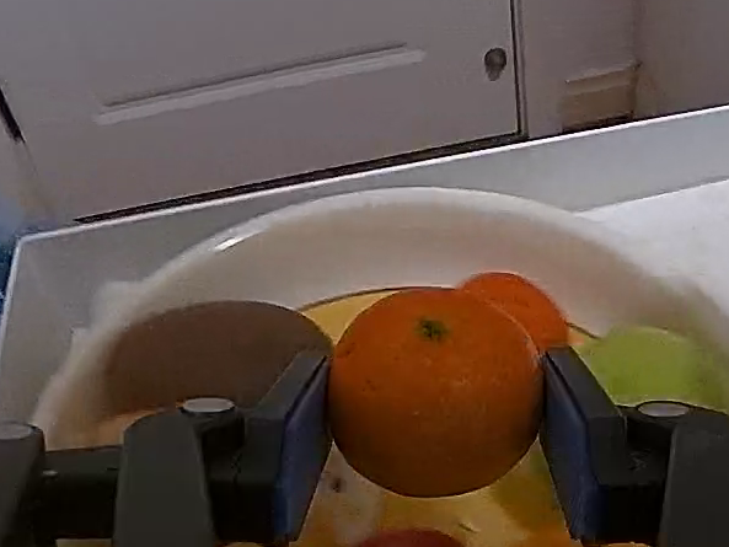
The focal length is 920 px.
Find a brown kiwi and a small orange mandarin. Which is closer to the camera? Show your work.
Brown kiwi: at (205, 341), depth ≈ 24.1 cm
Small orange mandarin: at (435, 391), depth ≈ 13.2 cm
Comparison: 13.2 < 24.1
Answer: small orange mandarin
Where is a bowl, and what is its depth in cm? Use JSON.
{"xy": [403, 215], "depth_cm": 28.4}
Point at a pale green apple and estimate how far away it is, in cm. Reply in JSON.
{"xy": [653, 364], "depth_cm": 20.6}
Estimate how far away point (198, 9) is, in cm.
121.8
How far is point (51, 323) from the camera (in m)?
0.27
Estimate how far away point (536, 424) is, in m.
0.14
